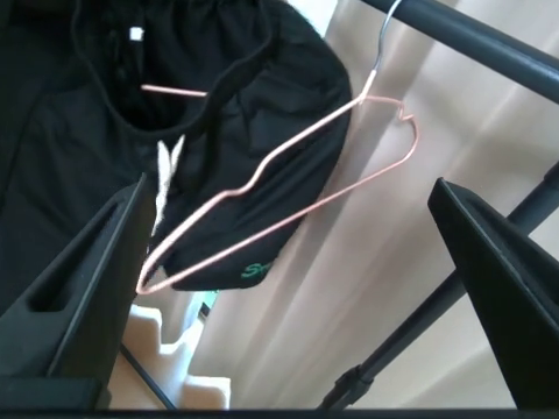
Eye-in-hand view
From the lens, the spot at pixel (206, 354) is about 113.3 cm away.
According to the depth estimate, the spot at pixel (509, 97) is 46.9 cm from the camera.
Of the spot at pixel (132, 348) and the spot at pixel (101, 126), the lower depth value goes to the spot at pixel (101, 126).
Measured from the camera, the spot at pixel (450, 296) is 35.9 cm away.
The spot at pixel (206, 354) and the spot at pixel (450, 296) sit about 93.4 cm from each other.
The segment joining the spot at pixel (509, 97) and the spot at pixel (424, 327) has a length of 30.3 cm.
